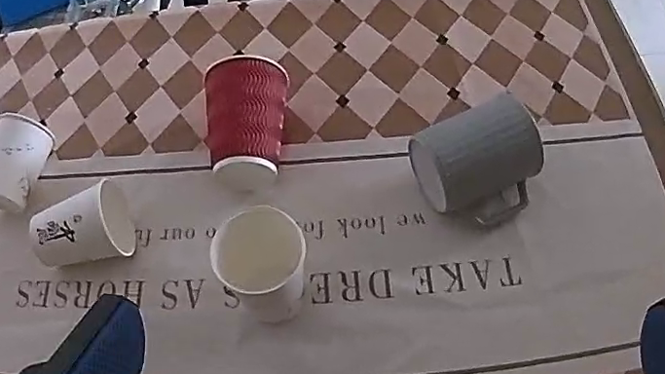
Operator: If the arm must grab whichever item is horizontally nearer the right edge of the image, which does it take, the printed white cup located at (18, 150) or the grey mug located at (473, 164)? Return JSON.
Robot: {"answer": "the grey mug"}
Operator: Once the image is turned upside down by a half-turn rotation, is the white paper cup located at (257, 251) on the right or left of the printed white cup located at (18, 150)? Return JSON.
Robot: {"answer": "left"}
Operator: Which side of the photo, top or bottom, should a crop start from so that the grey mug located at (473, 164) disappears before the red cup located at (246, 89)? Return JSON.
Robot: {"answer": "bottom"}
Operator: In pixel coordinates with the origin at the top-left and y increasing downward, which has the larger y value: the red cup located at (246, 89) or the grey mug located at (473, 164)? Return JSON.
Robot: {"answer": "the grey mug"}
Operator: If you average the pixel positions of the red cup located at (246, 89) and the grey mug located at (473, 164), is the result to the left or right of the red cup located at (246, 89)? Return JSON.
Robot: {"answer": "right"}
